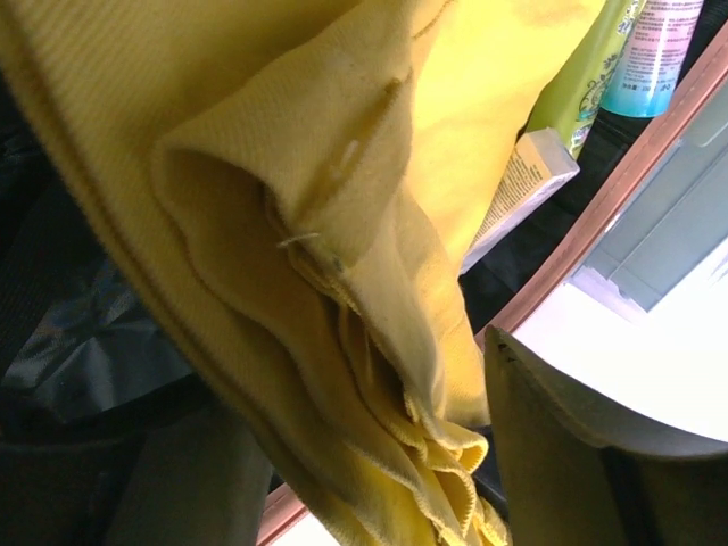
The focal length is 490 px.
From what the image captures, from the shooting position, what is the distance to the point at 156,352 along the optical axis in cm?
25.2

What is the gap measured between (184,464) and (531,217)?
37.9 cm

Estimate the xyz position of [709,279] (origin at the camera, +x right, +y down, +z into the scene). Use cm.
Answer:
(30.2, 0.5, 40.1)

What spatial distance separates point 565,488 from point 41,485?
65 millimetres

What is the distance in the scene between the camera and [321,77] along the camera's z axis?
0.08 m

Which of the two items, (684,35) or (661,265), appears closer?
(684,35)

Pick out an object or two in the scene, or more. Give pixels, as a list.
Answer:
- cloth (303, 228)

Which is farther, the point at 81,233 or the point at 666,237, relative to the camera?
the point at 666,237

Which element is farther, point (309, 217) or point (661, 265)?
point (661, 265)

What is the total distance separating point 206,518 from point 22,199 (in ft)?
0.44

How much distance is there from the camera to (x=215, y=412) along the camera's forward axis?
8.9cm

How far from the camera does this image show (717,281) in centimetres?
40.2

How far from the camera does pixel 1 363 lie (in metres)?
0.20

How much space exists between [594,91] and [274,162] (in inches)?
11.57

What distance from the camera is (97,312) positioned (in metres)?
0.21

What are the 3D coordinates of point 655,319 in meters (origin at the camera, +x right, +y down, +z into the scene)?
(0.272, 0.043, 0.432)

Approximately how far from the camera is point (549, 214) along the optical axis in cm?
40.2

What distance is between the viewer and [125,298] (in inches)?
8.68
